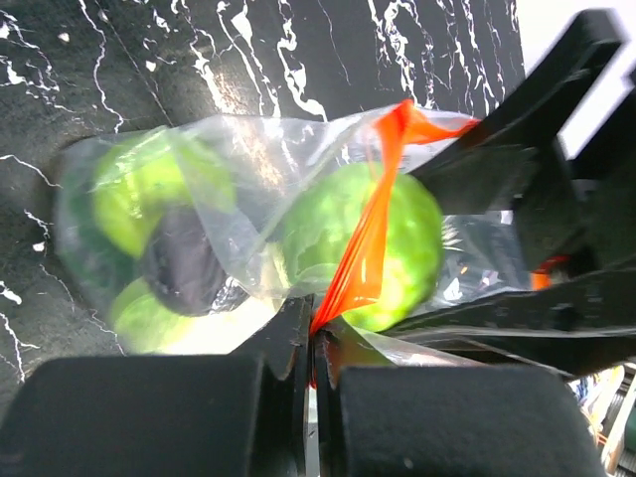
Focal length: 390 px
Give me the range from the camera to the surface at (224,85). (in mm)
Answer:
approx. 292 mm
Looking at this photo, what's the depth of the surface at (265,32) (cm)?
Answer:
approx. 30.7 cm
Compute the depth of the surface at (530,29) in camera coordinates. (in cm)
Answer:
approx. 56.7 cm
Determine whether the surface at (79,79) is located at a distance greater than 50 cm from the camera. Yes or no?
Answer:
no
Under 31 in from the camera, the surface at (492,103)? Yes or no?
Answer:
yes
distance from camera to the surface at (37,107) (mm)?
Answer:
approx. 225 mm
